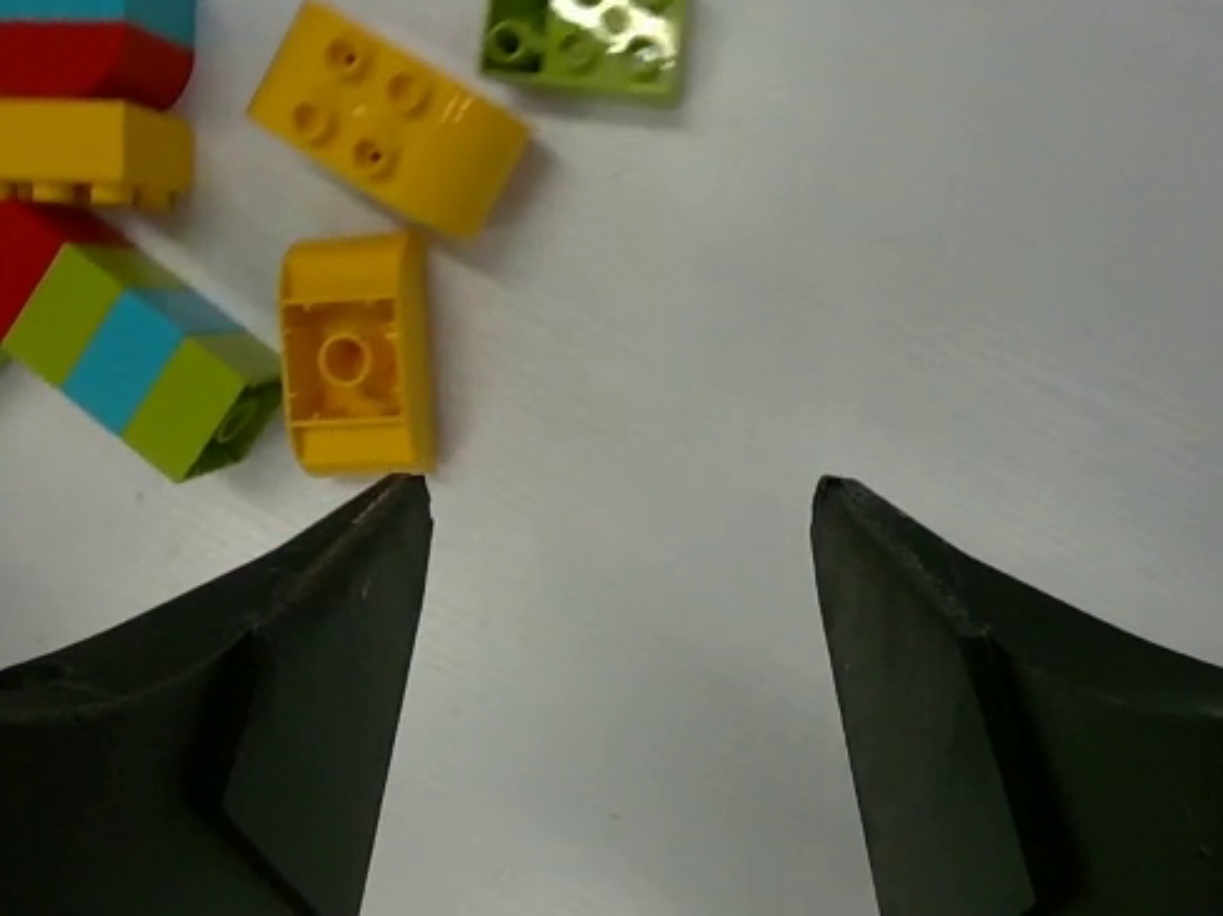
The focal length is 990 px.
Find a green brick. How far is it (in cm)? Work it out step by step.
Location: (588, 23)
Edge pixels: (488, 12), (687, 32)
Size in pixels = √((687 − 488)² + (32 − 12)²) = 200 px
Physical size ≈ 4.8 cm
Depth = focal length × physical size / size in pixels = 990 × 4.8 / 200 = 23.8 cm
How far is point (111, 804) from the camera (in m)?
0.061
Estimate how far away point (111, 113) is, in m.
0.232
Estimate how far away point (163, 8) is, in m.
0.246
